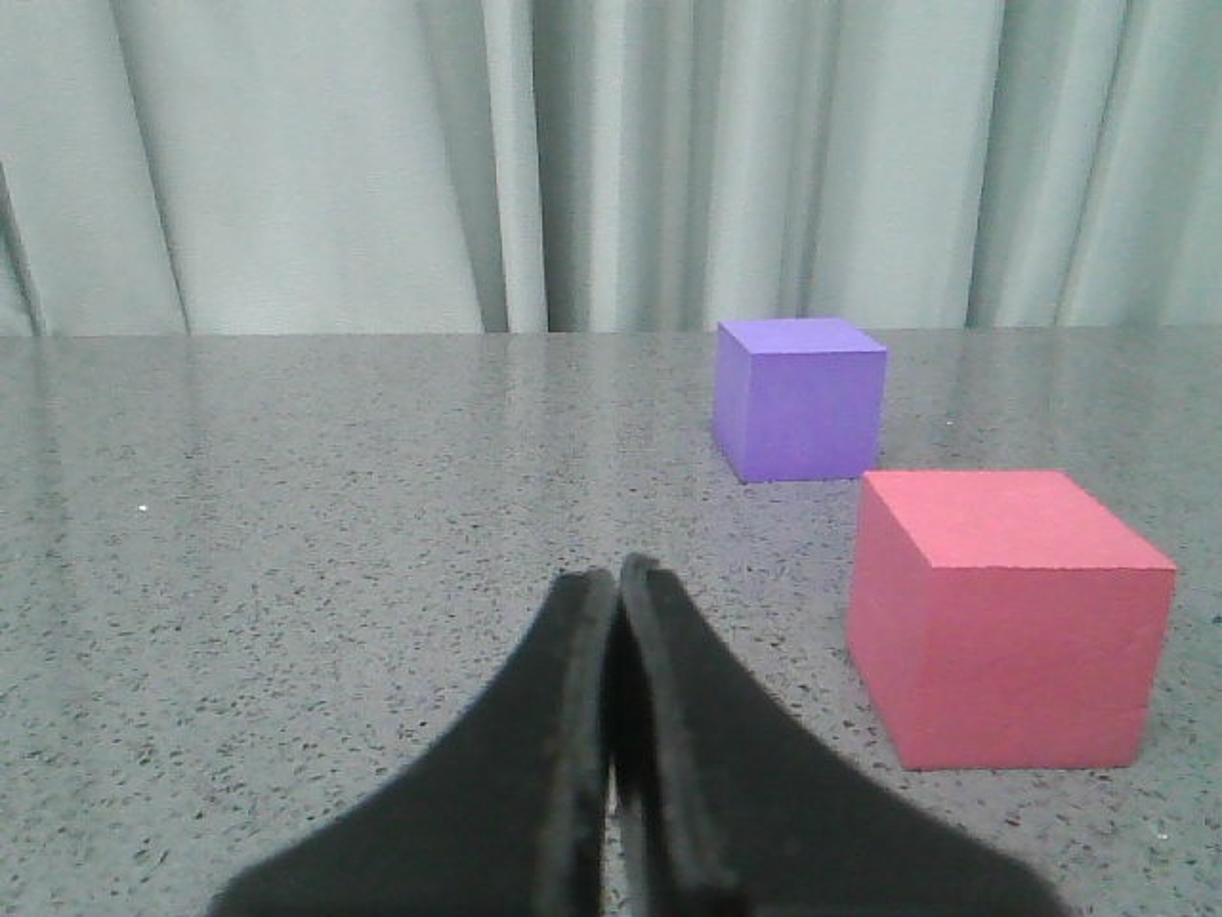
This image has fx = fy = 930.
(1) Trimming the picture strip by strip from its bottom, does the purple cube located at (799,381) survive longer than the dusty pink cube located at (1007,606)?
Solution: Yes
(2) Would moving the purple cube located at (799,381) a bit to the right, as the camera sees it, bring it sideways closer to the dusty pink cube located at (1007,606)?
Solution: Yes
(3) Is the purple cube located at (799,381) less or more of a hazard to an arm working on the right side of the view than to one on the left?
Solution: More
